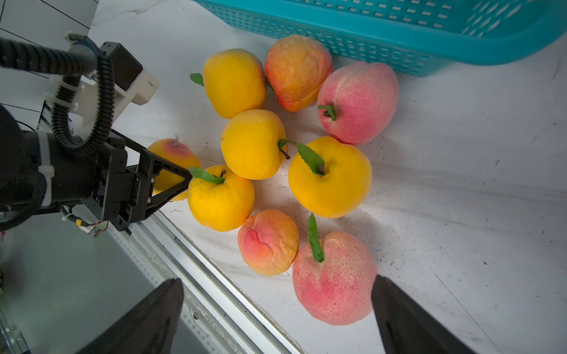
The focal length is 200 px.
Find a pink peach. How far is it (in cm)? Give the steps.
Pixel: (359, 90)
Opposite edges: (317, 100), (396, 105)
Size in the image = sqrt((396 - 317)**2 + (105 - 100)**2) = 79 px
True size ~ 7.1 cm
Depth = focal length * true size / size in the image = 200 * 7.1 / 79 = 18.0 cm
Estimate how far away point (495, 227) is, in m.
0.187
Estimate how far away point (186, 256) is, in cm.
31.5
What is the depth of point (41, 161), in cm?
15.4
